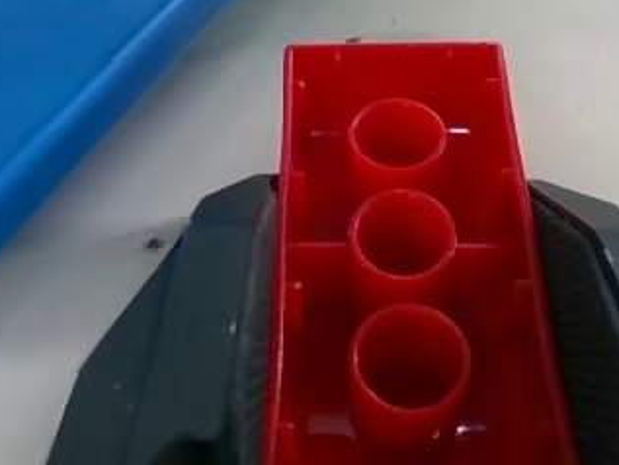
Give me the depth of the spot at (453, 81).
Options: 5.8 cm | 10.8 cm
10.8 cm
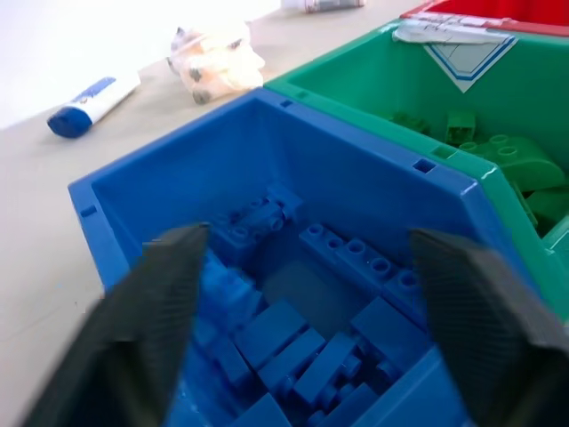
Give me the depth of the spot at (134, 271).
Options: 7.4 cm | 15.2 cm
7.4 cm
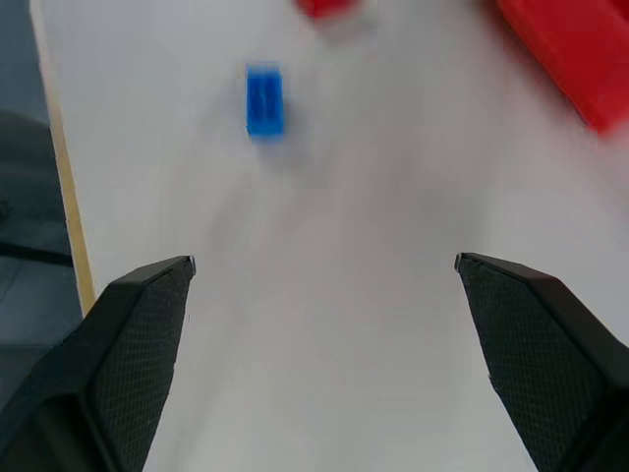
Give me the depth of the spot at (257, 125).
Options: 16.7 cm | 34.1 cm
16.7 cm
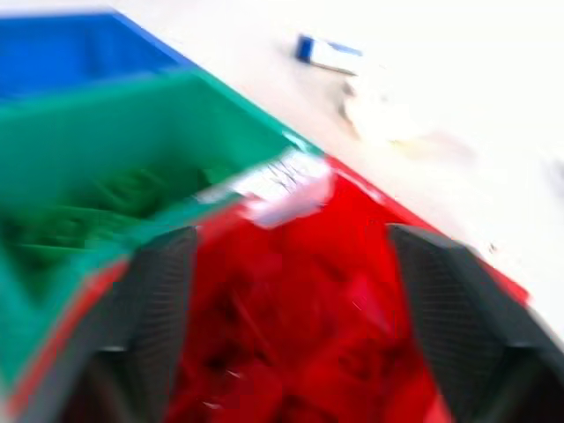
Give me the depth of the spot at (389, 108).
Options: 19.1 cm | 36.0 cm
36.0 cm
